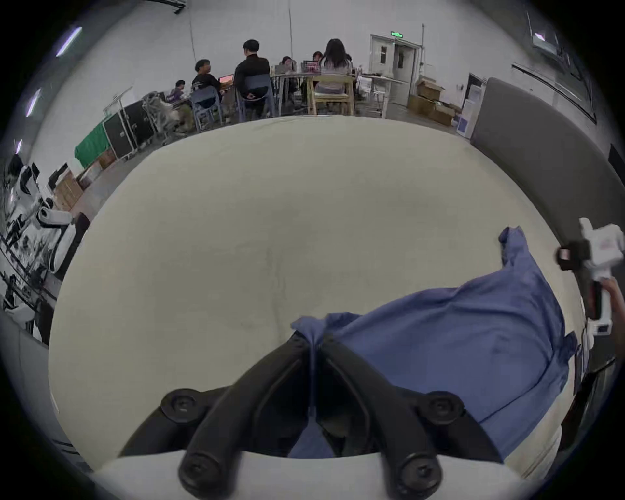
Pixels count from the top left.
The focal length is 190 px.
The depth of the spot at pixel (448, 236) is 0.295 metres.
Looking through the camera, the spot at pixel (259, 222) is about 0.319 metres away.
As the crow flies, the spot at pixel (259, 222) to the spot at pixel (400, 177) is 0.352 metres.
